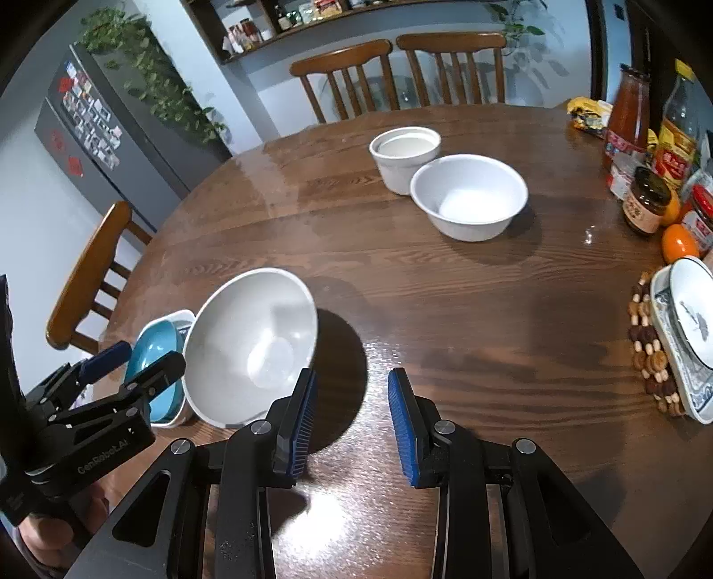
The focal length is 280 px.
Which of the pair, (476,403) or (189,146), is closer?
(476,403)

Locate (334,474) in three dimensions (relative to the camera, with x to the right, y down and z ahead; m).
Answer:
(-0.015, 0.132, 0.185)

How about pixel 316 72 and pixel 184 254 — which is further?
pixel 316 72

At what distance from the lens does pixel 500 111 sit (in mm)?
385

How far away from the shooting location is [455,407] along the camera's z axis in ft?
0.61

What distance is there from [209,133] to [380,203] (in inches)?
52.30

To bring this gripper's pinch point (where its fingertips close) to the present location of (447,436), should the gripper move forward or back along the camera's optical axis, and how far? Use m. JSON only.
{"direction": "back", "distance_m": 0.056}

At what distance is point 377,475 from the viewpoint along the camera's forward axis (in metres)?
0.18

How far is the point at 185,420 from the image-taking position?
23.5 cm

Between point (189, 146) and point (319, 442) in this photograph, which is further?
point (189, 146)

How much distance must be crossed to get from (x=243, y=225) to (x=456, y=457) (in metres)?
0.43

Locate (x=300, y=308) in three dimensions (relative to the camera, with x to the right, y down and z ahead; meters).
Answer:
(-0.045, 0.003, 0.228)

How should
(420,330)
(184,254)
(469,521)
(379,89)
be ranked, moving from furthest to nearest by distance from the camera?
(379,89), (184,254), (420,330), (469,521)

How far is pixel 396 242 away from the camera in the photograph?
0.28m

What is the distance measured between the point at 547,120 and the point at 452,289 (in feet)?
1.50

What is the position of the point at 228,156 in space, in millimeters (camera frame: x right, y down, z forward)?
(-736, -875, 1332)

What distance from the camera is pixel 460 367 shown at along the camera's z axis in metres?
0.20

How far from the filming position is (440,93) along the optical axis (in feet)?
3.01

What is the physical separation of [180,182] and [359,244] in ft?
4.14

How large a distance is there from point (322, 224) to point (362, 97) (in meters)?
1.03

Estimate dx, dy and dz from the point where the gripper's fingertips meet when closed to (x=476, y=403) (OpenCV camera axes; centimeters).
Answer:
(9.1, 3.7, 5.3)

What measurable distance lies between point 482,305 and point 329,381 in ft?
0.48

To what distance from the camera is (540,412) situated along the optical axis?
6.31 inches

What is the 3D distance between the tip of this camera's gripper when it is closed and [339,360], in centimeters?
10.7

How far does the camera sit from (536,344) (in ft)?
0.61

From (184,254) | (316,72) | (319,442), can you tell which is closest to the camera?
(319,442)

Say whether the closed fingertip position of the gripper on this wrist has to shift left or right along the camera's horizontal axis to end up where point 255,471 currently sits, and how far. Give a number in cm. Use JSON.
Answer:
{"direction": "left", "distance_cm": 2.7}
